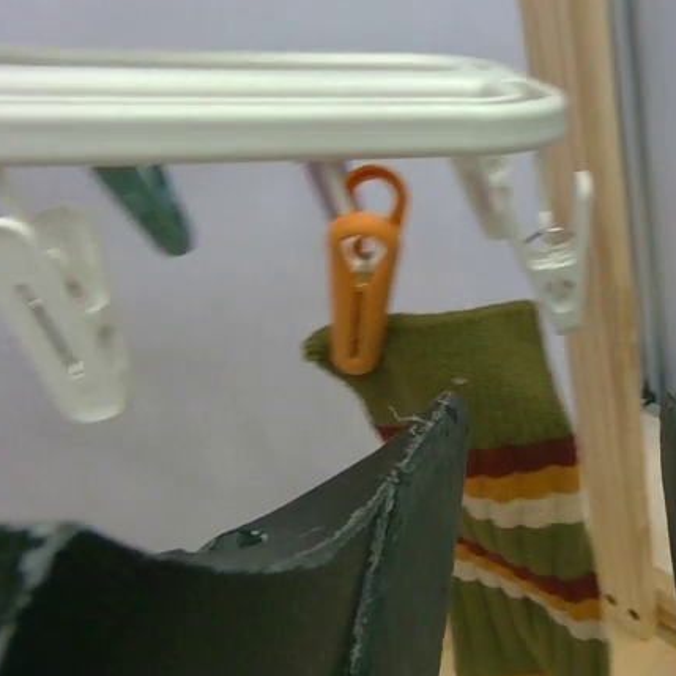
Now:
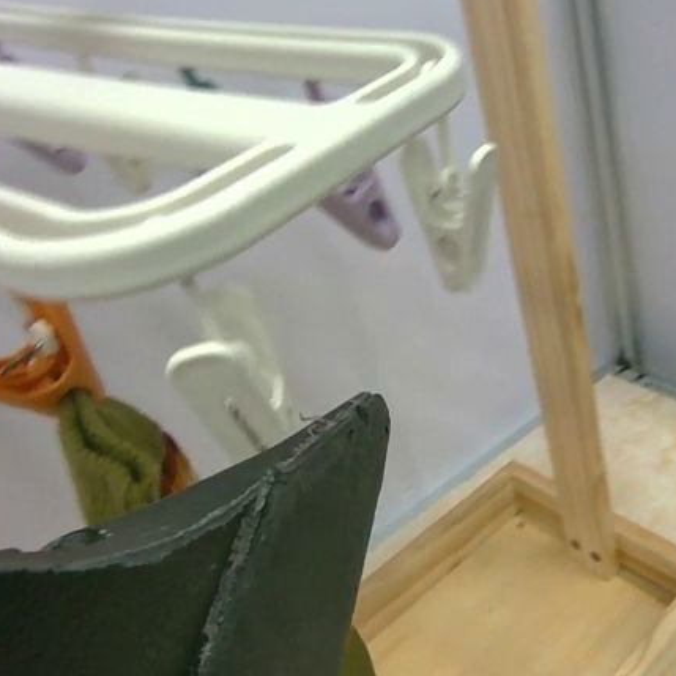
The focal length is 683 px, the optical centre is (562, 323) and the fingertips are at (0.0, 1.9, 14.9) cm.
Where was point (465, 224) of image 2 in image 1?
[573, 264]
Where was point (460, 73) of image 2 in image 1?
[561, 111]
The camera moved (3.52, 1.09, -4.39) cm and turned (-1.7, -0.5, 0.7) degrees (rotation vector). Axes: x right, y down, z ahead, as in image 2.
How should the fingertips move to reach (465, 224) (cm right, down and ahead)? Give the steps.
In image 1: (573, 264)
Lens distortion: small
With the camera's turn undone = (573, 264) rotated by (1.7, 0.5, -0.7) degrees = (578, 243)
Parallax in x = 578 − 465 = 113 px
Pixels from centre = 578 − 562 = 16 px
Depth = (focal length × move right − pixels from centre × move ahead) ÷ parallax = (683 × 3.52 − 16 × (-4.39)) ÷ 113 = (2404.16 − (-70.24)) ÷ 113 = 2474.4 ÷ 113 = 21.9 cm
Right of the camera = (x − centre x) × depth ÷ focal length = (465 − 562) × 21.9 ÷ 683 = -3.1 cm
Down from the camera = (y − centre y) × depth ÷ focal length = (224 − 323) × 21.9 ÷ 683 = -3.2 cm
From the fingertips = (right, down, depth) − fingertips = (-3.1, -3.2, 21.9) − (0.0, 1.9, 14.9) = (-3.1, -5.1, 7.0) cm
Between the fingers? no
